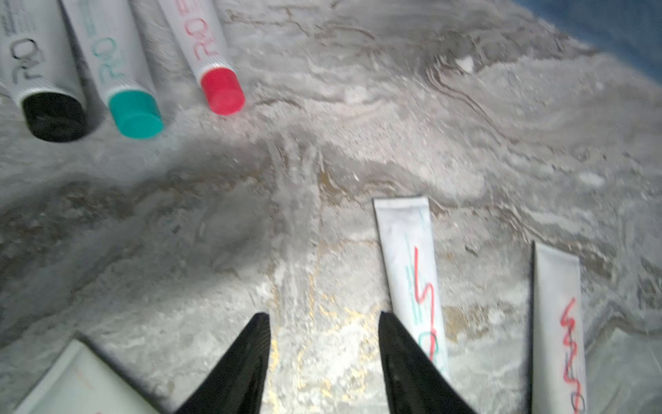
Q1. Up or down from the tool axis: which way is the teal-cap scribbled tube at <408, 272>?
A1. down

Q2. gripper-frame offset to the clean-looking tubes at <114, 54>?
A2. left 5.9 in, up 3.9 in, forward 4.9 in

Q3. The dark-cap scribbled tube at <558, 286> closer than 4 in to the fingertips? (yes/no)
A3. no

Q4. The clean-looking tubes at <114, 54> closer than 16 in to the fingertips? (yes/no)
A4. yes

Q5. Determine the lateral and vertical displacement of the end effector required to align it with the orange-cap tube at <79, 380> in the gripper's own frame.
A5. left 6.5 in, down 3.2 in

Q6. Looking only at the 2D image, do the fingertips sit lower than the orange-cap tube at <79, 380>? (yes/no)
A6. no

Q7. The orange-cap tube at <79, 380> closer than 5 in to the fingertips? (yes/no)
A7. no

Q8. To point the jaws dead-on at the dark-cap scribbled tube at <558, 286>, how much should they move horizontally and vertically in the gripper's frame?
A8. right 8.2 in, down 2.8 in

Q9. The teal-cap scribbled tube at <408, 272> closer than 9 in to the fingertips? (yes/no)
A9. yes

